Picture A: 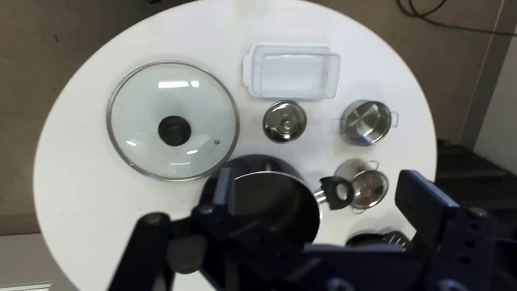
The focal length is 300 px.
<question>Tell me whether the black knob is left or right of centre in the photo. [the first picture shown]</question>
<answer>left</answer>
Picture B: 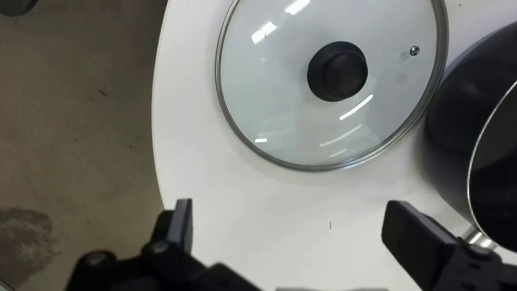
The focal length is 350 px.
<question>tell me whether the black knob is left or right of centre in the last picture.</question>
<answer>right</answer>
